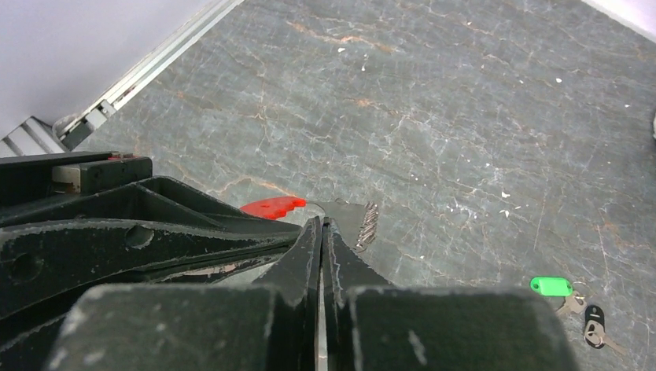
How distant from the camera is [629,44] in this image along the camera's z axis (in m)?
0.514

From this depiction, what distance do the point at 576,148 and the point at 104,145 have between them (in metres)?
0.662

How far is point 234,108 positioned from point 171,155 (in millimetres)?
111

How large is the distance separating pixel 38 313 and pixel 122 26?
21.25 inches

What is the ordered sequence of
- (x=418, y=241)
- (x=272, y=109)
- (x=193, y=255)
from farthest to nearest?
(x=272, y=109) > (x=418, y=241) > (x=193, y=255)

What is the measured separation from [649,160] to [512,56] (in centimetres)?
23.2

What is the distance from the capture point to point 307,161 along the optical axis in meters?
0.467

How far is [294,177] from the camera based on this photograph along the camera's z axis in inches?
18.16

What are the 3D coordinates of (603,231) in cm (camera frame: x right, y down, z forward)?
(35.5, 5.9, 43.6)

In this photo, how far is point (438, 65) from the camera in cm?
50.7

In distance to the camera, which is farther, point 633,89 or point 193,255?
point 633,89

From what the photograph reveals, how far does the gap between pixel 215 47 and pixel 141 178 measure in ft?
1.394

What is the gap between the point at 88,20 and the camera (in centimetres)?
46.2

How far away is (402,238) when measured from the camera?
1.431 ft

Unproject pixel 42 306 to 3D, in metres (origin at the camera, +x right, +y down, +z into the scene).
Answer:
(-0.081, 0.034, 0.095)

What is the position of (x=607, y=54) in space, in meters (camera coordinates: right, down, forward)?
(0.420, -0.197, 0.509)

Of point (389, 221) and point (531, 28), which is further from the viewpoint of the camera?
point (531, 28)

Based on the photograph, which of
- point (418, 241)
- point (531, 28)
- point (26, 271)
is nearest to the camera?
point (26, 271)

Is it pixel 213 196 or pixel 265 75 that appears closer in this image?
pixel 213 196

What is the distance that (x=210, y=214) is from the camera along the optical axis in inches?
6.78

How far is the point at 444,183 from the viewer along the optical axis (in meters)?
0.456

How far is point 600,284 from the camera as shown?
0.417 meters
